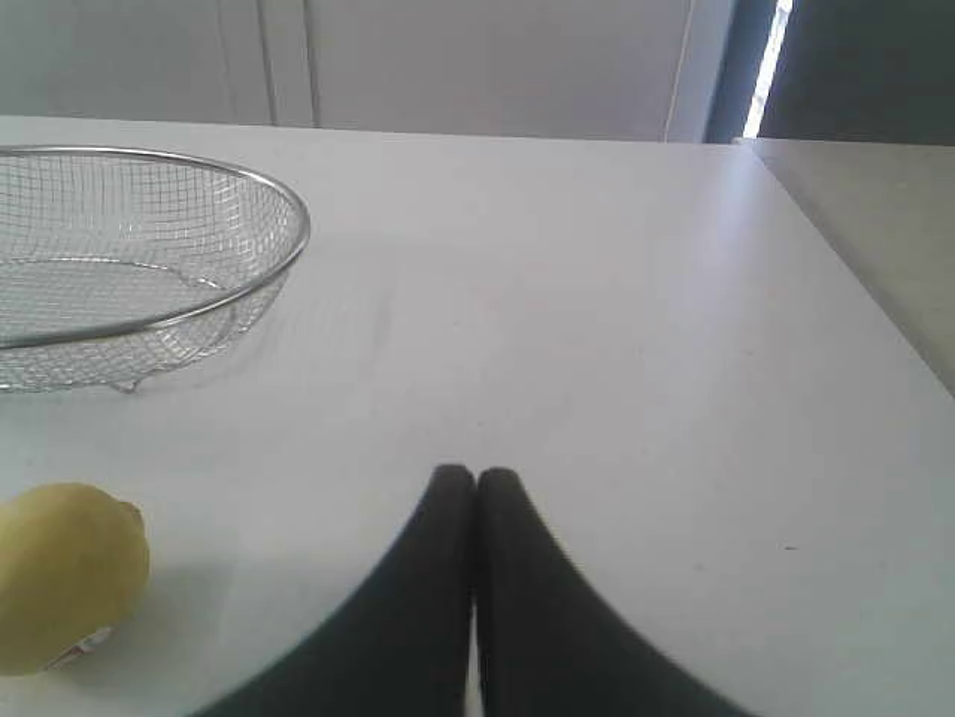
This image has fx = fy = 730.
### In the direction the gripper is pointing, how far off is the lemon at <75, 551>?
~102 mm.

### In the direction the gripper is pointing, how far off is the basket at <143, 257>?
~370 mm.

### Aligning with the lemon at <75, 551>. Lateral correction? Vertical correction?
129 mm to the left and 81 mm down.

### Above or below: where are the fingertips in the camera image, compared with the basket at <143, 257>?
Below.

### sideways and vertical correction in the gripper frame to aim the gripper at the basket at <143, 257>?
212 mm to the left and 54 mm down.

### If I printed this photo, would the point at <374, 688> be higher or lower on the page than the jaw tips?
Lower.

